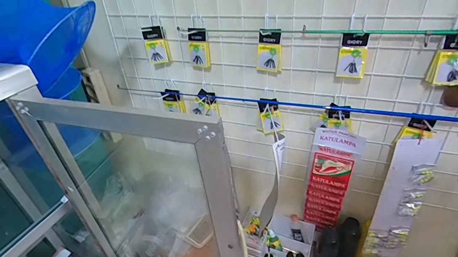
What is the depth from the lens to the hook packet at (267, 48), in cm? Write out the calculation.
Edges: (270, 29), (269, 72)
Real size parallel to the image plane ≈ 9.6 cm
Size in pixels = √((270 − 269)² + (72 − 29)²) = 43 px
Focal length ≈ 280 px
Depth = focal length × real size ÷ size in pixels = 280 × 9.6 ÷ 43 = 62.5 cm
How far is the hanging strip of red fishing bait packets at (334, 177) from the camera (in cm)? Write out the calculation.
Edges: (342, 130), (317, 228)
Real size parallel to the image plane ≈ 28.2 cm
Size in pixels = √((342 − 317)² + (228 − 130)²) = 101 px
Depth = focal length × real size ÷ size in pixels = 280 × 28.2 ÷ 101 = 78.2 cm
